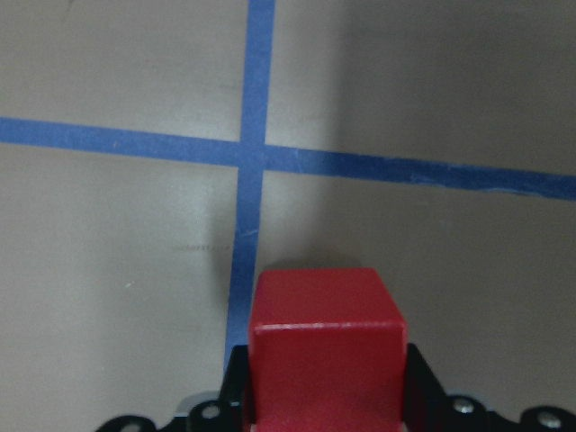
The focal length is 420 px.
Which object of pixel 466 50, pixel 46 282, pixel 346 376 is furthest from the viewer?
pixel 46 282

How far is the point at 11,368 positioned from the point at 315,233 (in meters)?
0.148

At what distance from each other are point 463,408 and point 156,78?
0.475 ft

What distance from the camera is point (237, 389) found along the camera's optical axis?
0.400 ft

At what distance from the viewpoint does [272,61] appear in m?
0.152

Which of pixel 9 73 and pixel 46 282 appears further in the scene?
pixel 46 282

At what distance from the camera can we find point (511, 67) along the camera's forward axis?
0.503ft

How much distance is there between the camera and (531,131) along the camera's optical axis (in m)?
0.160

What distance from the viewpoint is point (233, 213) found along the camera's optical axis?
0.549 feet

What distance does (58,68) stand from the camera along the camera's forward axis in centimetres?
15.1

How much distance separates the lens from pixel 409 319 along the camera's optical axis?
0.598 ft

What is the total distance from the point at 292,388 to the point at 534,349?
12.1 cm

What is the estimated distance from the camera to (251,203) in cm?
16.6

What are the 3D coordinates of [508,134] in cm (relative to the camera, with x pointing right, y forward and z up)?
(8.1, 16.0, 3.1)

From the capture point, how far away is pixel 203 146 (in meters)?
0.160

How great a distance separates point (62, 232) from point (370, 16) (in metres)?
0.144

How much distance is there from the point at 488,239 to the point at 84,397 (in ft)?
0.624

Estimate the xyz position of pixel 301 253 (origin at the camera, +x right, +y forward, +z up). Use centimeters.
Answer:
(0.2, 17.3, -1.6)

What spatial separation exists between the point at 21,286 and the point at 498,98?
0.671 feet

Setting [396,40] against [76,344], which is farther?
[76,344]

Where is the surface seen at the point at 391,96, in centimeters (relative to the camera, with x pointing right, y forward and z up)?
(3.5, 15.6, 4.4)

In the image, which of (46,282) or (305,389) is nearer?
(305,389)

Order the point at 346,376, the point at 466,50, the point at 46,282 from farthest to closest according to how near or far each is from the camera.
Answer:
1. the point at 46,282
2. the point at 466,50
3. the point at 346,376
